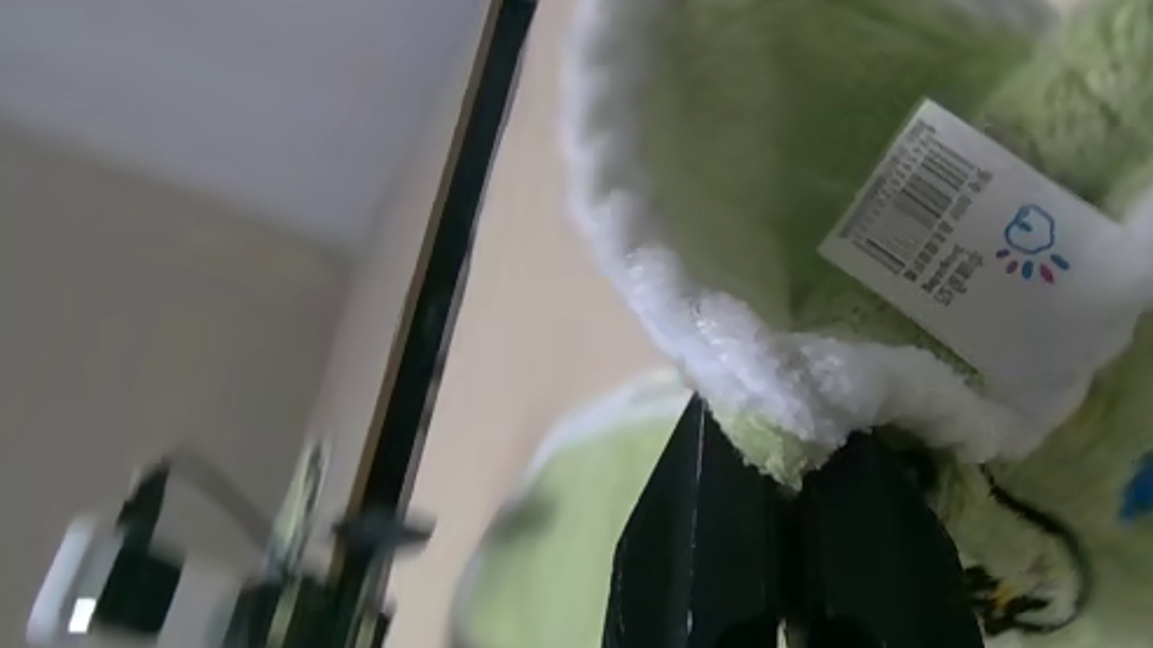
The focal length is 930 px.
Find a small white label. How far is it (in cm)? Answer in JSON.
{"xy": [957, 232], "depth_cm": 12.0}
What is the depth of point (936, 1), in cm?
12.7
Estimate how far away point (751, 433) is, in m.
0.10
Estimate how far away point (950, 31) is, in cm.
12.8
